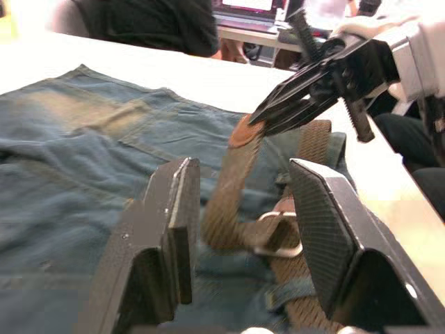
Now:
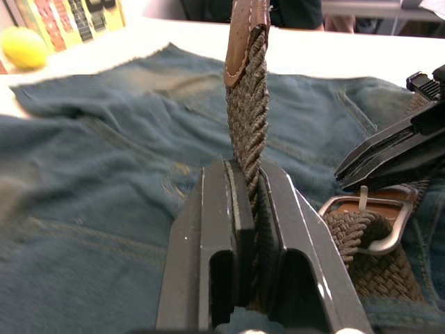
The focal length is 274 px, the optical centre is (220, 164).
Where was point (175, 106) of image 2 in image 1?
[110, 141]
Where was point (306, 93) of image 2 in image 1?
[224, 125]
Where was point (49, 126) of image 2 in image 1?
out of view
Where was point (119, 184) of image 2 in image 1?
[77, 225]
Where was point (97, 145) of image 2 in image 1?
[39, 186]
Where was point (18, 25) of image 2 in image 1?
out of view
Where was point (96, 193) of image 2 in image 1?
[55, 237]
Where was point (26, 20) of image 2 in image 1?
out of view
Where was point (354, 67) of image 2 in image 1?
[255, 100]
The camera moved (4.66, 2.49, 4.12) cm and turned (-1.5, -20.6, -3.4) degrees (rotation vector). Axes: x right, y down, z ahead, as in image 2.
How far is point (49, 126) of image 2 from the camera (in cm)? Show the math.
In image 1: out of view, so can't triangulate
Depth by eye ≈ 27.8 cm
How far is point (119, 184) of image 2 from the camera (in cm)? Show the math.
In image 1: (77, 225)
Lens distortion: small
Without the rotation = (77, 225) rotated by (1.5, 20.6, 3.4) degrees = (184, 206)
Shift in x = 184 - 119 = 65 px
Pixels from centre = 184 - 220 = -36 px
Depth = (focal length * move right - pixels from centre * move ahead) / shift = (274 * 4.66 - (-36) * 4.12) / 65 = (1276.84 - (-148.32)) / 65 = 1425.16 / 65 = 21.9 cm
